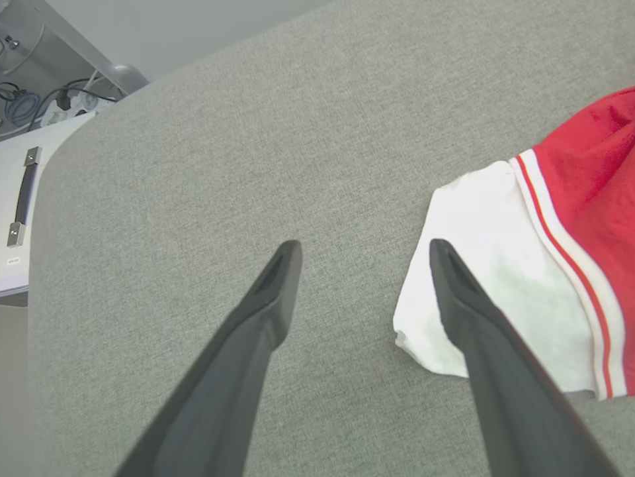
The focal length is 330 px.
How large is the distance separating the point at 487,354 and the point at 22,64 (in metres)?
1.56

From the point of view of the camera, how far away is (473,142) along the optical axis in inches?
8.56

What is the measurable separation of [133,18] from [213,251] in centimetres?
45.4

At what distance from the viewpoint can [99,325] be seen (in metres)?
0.27

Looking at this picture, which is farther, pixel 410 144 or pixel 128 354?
pixel 128 354

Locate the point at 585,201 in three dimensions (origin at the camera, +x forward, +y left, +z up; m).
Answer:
(0.176, -0.161, 0.022)

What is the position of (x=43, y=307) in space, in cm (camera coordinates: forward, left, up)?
(30.2, 24.1, -6.1)

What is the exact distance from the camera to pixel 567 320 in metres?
0.17

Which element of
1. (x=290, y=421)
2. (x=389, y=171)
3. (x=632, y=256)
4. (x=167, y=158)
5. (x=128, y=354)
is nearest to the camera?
(x=632, y=256)

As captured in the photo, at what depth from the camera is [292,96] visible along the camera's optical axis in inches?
10.80

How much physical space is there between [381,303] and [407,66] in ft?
0.62

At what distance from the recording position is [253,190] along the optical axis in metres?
0.26

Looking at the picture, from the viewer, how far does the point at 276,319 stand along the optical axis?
0.09 m

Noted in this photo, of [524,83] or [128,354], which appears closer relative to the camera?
[524,83]

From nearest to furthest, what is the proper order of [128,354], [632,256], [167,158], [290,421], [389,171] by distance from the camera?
[632,256]
[290,421]
[389,171]
[128,354]
[167,158]

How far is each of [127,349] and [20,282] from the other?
47.5cm

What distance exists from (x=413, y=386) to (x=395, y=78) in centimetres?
22.7

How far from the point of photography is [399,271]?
0.688ft

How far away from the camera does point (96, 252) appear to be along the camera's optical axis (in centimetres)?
29.2

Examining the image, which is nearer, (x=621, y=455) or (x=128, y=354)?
(x=621, y=455)

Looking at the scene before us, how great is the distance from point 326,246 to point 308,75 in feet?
0.51

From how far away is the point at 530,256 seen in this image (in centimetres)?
17.9

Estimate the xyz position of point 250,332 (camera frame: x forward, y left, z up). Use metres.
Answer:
(0.076, 0.015, -0.021)
